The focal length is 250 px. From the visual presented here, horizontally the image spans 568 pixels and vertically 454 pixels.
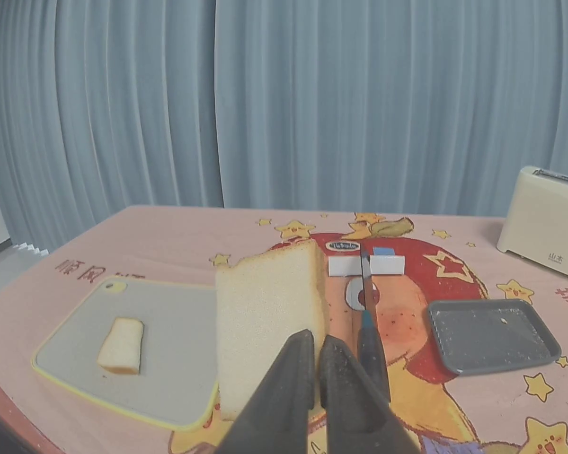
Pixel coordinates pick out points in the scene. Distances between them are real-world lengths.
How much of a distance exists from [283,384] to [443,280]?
1.159ft

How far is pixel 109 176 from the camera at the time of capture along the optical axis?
1.343 meters

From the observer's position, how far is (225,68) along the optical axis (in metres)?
0.904

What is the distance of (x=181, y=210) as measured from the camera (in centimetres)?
63.9

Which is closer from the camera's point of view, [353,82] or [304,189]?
[353,82]

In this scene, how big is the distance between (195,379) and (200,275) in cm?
18.4

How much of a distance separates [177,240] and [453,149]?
104.9cm

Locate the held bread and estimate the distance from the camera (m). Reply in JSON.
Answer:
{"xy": [266, 330], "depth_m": 0.099}

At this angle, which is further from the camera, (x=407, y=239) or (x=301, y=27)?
(x=301, y=27)

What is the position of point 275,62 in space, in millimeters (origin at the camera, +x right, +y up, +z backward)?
(-53, 671, -888)

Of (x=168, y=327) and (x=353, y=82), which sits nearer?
(x=168, y=327)

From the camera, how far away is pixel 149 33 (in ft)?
2.995

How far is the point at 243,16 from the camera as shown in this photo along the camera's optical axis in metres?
0.827

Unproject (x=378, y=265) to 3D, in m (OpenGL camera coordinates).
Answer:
(0.139, -0.059, -0.348)

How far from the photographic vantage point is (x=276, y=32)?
0.833 m

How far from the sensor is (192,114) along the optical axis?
3.342 ft

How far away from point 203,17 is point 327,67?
589mm

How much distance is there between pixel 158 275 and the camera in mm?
386
